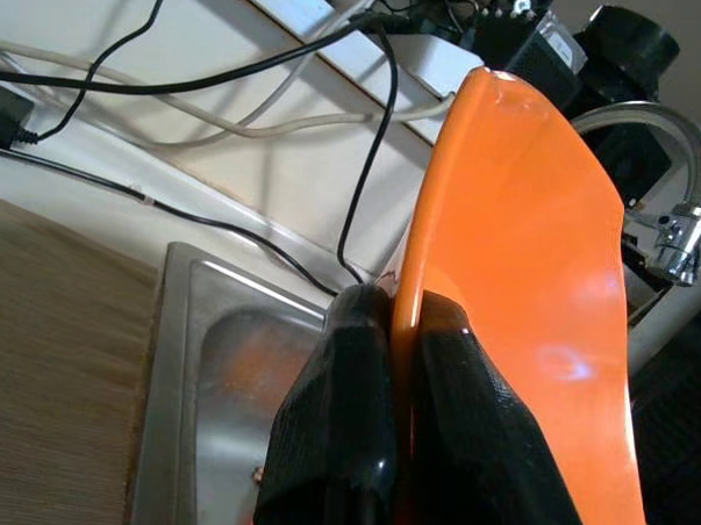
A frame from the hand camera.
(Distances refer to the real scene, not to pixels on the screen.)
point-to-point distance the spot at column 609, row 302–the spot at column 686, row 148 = 21.3 centimeters.
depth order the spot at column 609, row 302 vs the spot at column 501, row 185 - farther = The spot at column 609, row 302.
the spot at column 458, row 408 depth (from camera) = 6.2 centimeters.
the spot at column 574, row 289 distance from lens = 20.9 centimeters.
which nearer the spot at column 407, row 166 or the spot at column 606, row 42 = The spot at column 407, row 166.
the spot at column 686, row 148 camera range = 34.9 centimeters.
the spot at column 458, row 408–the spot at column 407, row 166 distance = 48.4 centimeters.
